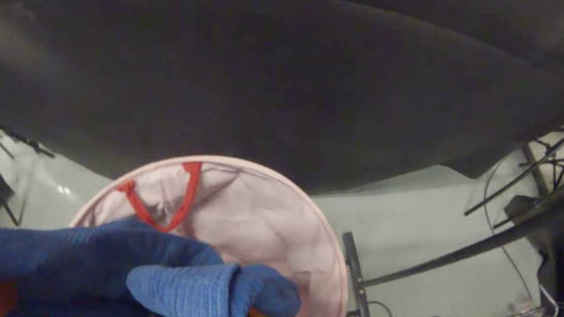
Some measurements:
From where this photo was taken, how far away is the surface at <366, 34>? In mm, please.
374 mm.
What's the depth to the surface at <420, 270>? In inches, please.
16.6 in.
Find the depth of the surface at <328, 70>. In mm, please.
436 mm.
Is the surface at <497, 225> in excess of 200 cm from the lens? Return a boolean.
False
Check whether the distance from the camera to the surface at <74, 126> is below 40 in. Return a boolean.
True
